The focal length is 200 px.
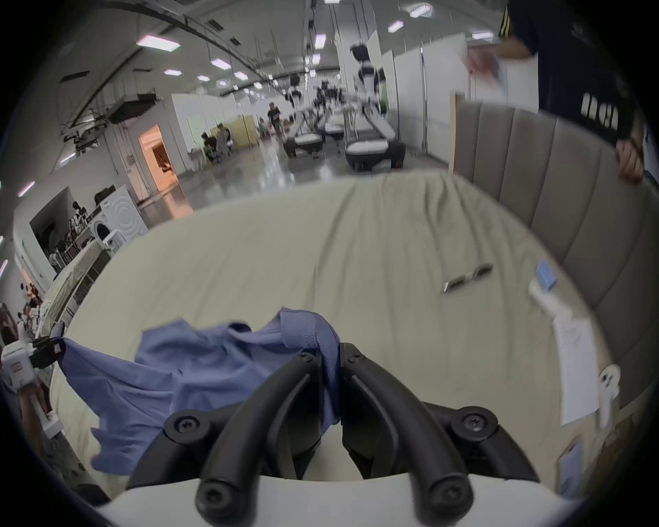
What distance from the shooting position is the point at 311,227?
49.9 cm

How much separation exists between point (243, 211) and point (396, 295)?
601 millimetres

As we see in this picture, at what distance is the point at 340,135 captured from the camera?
12.780ft

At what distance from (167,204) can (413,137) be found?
5.176 metres

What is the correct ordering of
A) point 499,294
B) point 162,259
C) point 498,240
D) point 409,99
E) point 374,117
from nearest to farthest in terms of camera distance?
point 499,294, point 498,240, point 162,259, point 374,117, point 409,99

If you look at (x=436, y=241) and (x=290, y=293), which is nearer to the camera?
(x=290, y=293)

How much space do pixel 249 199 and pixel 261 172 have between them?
8.977 ft

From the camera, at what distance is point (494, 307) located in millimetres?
259

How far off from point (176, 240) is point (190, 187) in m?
4.535

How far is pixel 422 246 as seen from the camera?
39.3 cm

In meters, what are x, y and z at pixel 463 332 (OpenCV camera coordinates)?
(0.209, 0.107, 0.245)

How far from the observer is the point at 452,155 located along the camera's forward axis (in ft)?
2.255

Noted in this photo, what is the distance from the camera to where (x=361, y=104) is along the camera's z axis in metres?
1.662

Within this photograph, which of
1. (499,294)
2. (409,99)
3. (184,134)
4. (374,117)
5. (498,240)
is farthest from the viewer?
(184,134)

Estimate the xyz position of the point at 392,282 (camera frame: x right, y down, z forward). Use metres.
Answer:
(0.112, 0.033, 0.338)

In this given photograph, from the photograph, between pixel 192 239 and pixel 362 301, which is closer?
pixel 362 301

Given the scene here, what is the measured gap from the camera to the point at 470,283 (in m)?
0.306

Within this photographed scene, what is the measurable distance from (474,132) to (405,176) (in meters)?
0.351

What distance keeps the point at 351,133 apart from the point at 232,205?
4.064m

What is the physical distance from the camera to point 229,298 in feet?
1.182

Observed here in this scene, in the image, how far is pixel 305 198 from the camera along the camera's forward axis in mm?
646

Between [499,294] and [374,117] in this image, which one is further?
[374,117]

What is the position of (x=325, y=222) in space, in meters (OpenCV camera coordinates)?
(-0.011, -0.110, 0.511)
